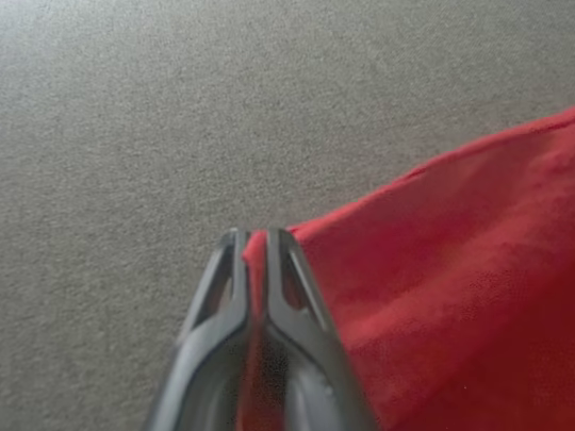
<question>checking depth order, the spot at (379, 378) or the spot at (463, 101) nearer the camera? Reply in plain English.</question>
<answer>It looks like the spot at (379, 378) is nearer.</answer>
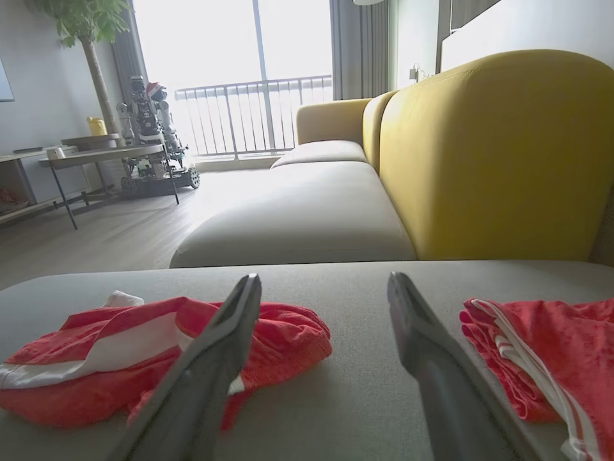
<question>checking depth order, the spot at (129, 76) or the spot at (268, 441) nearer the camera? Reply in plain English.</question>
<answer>It looks like the spot at (268, 441) is nearer.</answer>
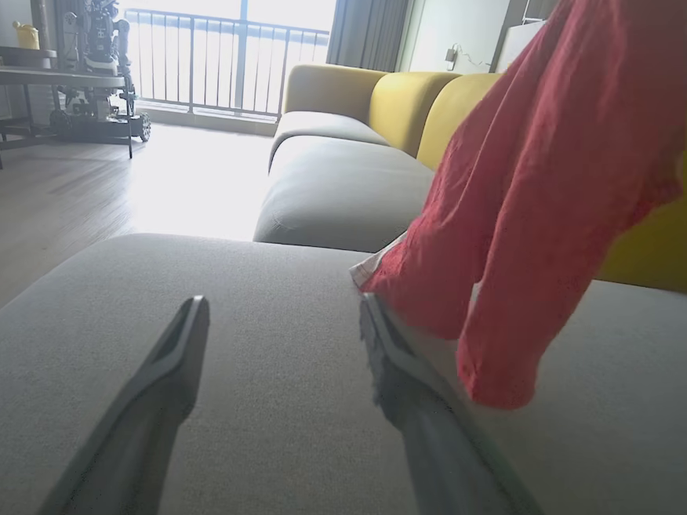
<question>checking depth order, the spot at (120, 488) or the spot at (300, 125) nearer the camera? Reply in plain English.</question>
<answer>It looks like the spot at (120, 488) is nearer.</answer>
